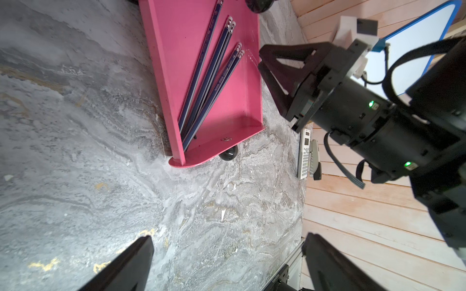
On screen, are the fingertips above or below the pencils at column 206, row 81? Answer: below
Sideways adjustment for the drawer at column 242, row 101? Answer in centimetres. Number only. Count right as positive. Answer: +2.3
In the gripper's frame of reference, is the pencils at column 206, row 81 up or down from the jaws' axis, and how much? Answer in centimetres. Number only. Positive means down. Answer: -6.5
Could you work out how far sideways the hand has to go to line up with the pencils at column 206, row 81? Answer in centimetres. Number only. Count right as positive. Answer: -2.8
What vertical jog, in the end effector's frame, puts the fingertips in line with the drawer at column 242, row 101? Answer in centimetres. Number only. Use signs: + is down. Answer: -3.1
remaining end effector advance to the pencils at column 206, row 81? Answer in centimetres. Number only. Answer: 16.3
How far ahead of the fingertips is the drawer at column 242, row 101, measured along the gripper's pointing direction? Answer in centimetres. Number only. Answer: 21.6
